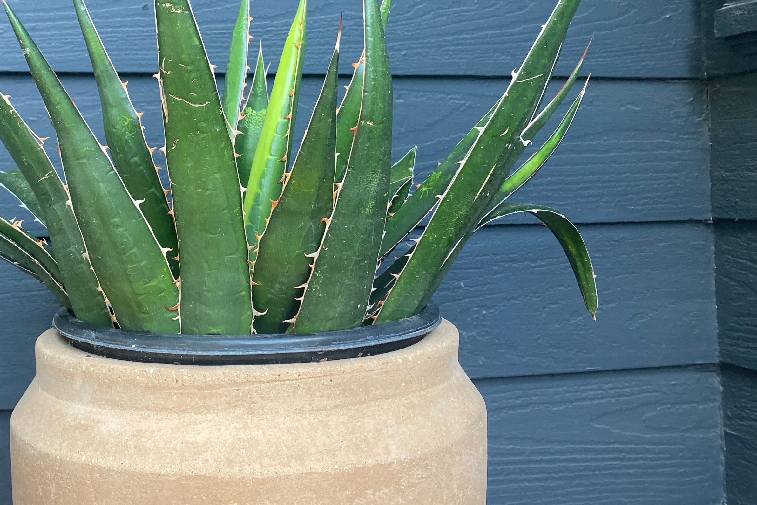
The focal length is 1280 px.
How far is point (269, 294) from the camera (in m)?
1.16
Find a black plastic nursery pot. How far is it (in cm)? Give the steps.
Position in the image: (246, 342)
Opposite edges: (69, 342), (438, 322)
Size in the image = sqrt((438 - 69)^2 + (342 - 322)^2) = 370 px
True size: about 32.0 cm
Distance = focal length * true size / size in the image = 1280 * 32.0 / 370 = 110.7 cm
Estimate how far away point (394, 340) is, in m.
1.13
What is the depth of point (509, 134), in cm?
115.7
